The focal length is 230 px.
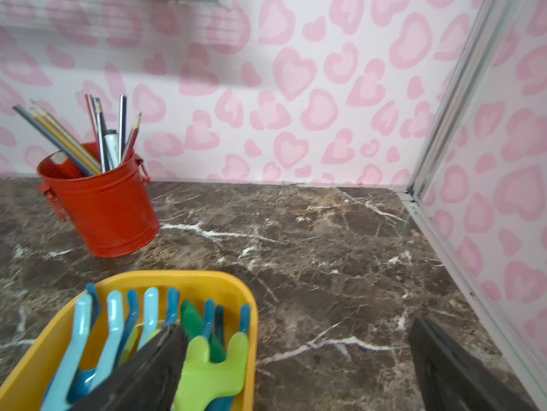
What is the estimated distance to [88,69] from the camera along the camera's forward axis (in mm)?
406

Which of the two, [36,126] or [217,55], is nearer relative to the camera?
[36,126]

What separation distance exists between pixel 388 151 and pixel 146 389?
1.689ft

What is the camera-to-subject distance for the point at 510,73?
1.051 ft

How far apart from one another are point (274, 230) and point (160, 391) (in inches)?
11.59

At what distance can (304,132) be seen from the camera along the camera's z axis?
0.455m

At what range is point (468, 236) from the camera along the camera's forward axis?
387 millimetres

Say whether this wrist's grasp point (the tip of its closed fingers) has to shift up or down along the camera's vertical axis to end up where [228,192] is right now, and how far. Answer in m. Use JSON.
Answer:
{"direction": "up", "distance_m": 0.075}

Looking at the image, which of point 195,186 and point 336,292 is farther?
point 195,186

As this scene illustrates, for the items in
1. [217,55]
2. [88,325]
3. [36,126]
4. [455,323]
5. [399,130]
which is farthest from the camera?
[399,130]

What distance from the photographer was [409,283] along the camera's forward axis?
303mm

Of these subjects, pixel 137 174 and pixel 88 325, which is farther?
pixel 137 174

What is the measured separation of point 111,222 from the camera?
0.308m

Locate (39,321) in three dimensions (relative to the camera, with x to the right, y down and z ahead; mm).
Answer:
(-250, 116, 269)

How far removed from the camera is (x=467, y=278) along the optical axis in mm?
339

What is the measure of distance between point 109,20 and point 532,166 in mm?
645

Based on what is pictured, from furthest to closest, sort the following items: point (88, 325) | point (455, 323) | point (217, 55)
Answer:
point (217, 55)
point (455, 323)
point (88, 325)

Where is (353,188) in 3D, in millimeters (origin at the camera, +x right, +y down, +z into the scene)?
(170, -33, 471)

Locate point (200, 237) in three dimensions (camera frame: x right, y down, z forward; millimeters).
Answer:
(-110, 46, 363)

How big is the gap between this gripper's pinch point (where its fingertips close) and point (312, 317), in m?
0.190

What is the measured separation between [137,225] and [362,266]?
12.63 inches

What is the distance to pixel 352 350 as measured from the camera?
238mm

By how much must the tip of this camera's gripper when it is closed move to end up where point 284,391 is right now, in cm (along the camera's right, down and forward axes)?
(-0.2, 11.1, 12.0)

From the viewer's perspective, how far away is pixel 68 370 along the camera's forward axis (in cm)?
18.1

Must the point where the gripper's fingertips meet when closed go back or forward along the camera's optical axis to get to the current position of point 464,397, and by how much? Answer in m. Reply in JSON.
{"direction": "back", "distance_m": 0.029}

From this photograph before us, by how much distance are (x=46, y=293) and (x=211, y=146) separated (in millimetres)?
311

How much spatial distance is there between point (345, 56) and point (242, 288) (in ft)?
1.249
